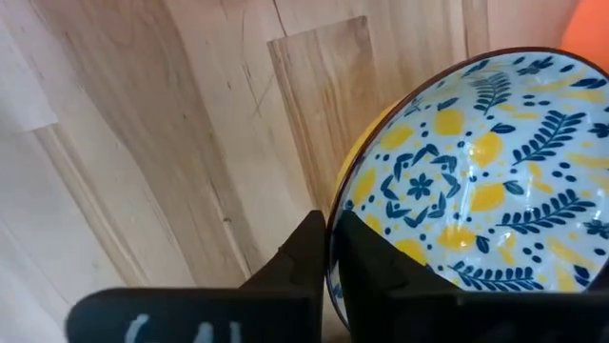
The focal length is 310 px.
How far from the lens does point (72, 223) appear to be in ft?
0.445

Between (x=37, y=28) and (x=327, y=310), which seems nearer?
(x=37, y=28)

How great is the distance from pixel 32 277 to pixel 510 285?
0.714 feet

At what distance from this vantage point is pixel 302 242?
3.11 inches

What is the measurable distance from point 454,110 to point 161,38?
12.1cm

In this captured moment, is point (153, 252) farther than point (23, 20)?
Yes

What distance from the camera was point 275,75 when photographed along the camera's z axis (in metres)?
0.130

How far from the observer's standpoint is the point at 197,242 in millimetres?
148

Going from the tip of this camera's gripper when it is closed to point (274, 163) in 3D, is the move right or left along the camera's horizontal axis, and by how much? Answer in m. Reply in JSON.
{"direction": "left", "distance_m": 0.025}

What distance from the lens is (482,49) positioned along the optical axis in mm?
141

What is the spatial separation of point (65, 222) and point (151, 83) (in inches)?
2.92

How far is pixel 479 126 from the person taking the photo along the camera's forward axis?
0.438 feet

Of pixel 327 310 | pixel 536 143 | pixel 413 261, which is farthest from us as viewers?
pixel 327 310

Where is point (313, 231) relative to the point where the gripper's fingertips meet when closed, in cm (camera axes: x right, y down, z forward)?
(-0.8, -0.3, -2.2)

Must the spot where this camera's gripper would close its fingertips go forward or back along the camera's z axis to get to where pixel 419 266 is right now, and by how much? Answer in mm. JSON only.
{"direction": "back", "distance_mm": 41}

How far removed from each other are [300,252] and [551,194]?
0.127 metres

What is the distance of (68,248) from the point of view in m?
0.139

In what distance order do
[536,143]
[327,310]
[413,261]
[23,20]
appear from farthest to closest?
[327,310] → [536,143] → [23,20] → [413,261]

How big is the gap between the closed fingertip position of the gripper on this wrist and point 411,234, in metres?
0.049

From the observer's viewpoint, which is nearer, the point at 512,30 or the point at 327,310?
the point at 512,30

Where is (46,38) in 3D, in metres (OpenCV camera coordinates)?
(-0.096, -0.050, 0.113)

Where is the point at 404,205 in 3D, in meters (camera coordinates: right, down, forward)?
(0.043, 0.014, 0.136)

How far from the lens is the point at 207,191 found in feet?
0.464

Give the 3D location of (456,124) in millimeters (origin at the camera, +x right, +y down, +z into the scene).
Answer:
(64, -22, 131)

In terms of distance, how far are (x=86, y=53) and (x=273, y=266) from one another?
0.113 metres

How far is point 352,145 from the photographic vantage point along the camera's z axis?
146mm
